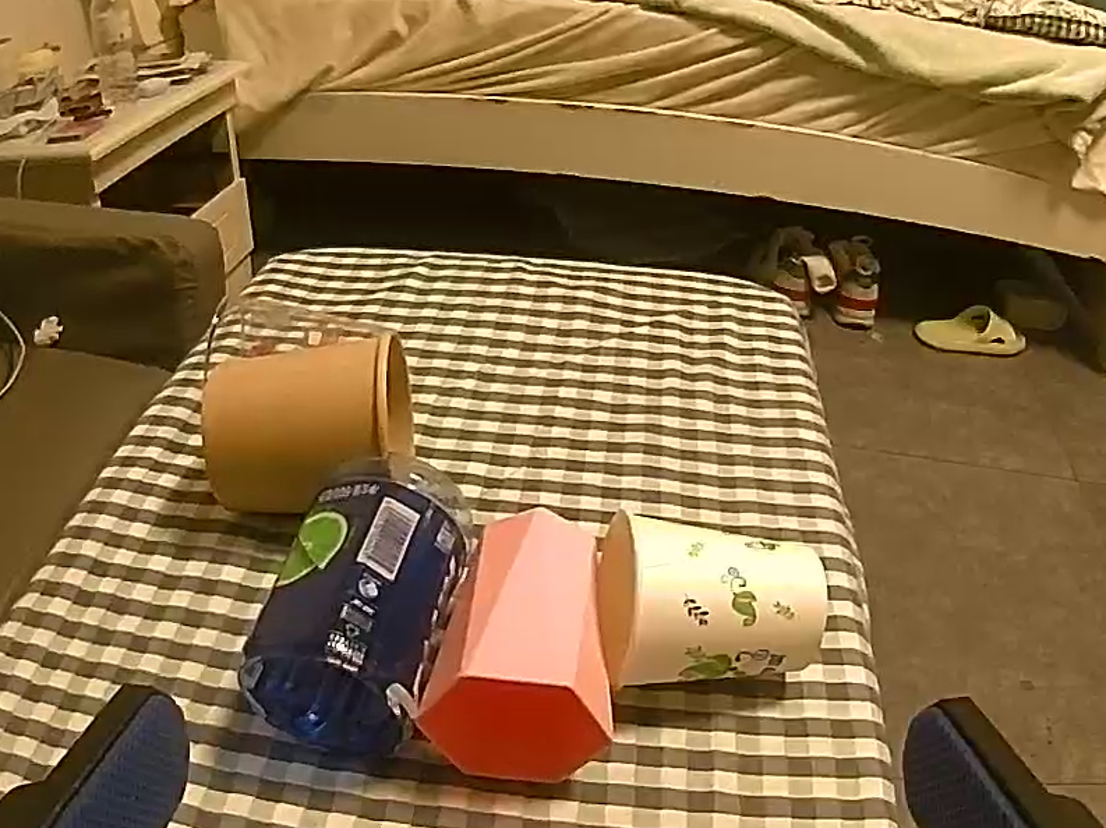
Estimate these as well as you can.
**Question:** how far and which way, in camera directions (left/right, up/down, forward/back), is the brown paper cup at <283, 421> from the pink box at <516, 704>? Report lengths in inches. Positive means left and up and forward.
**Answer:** (4.2, 3.8, 3.4)

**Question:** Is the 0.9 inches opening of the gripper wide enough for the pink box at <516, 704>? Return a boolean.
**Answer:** false

